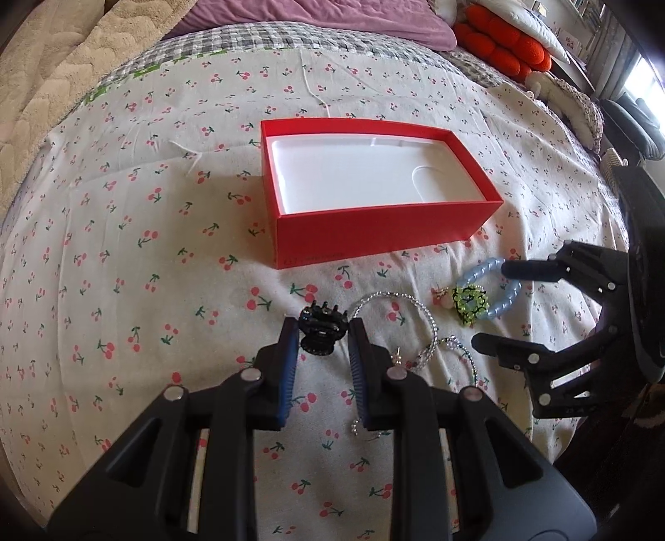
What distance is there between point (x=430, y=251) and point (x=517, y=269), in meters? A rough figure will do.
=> 0.08
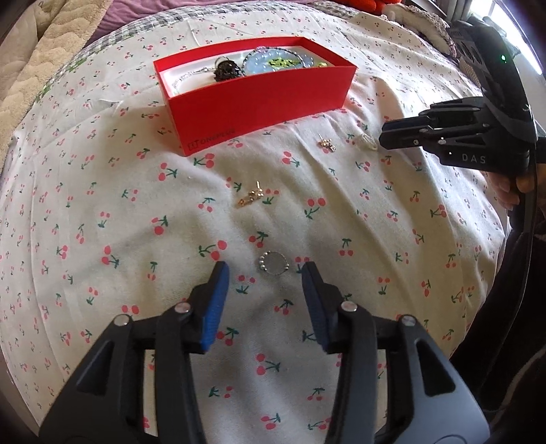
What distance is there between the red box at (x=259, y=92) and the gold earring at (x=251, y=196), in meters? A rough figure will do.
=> 0.08
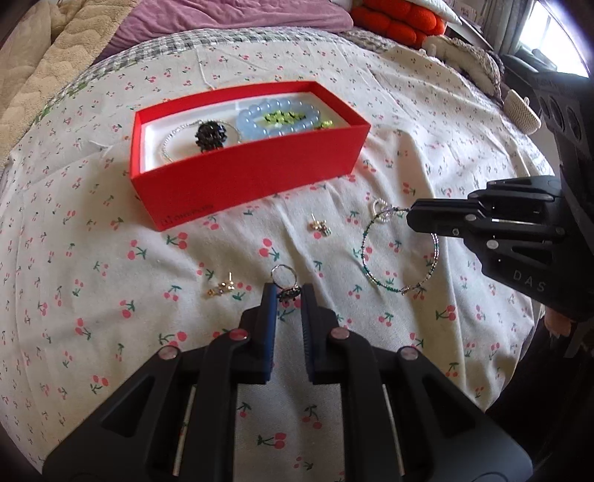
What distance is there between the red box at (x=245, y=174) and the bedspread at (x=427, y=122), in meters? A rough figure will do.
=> 0.33
